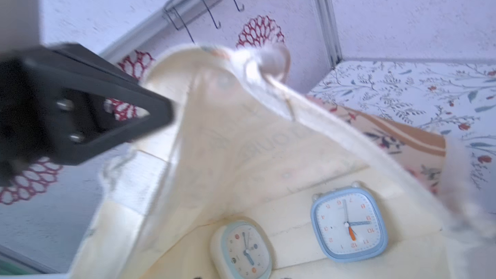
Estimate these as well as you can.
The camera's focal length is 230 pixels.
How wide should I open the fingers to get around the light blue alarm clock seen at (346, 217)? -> 8.2 cm
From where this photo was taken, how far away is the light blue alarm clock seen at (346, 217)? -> 29.2 cm
